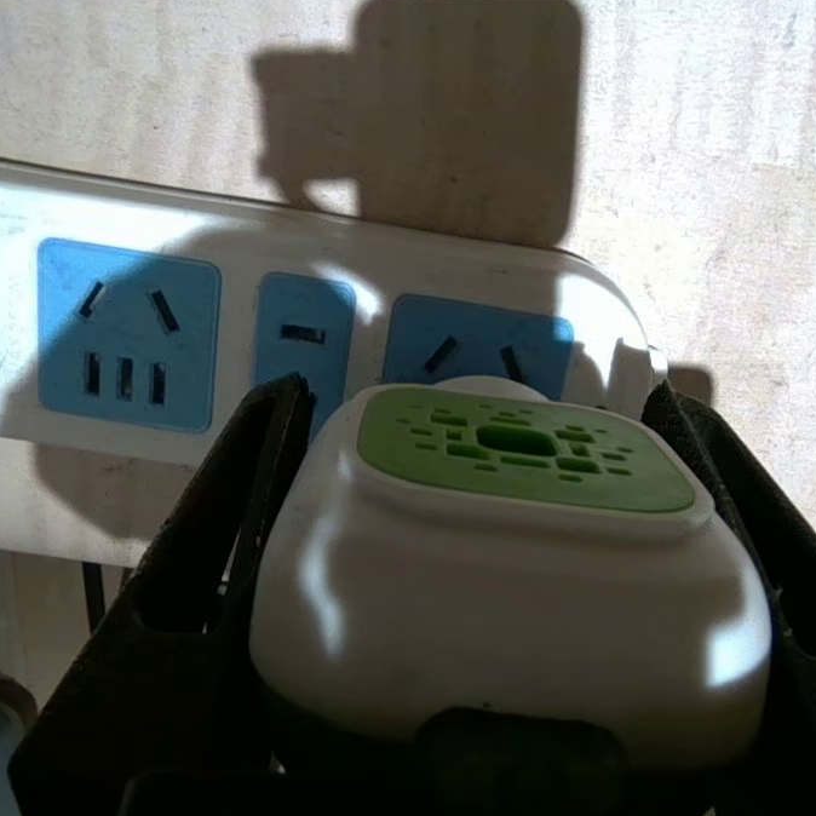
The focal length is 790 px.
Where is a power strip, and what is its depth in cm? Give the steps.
Position in the image: (21, 302)
Opposite edges: (184, 462), (225, 199)
Apparent size = √((225 − 184)² + (462 − 199)²) = 266 px
Actual size ≈ 4.8 cm
Distance from the camera = focal length × actual size ÷ apparent size = 790 × 4.8 ÷ 266 = 14.3 cm
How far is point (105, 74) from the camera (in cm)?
13.3
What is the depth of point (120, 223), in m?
0.131
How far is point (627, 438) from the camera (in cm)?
9.3
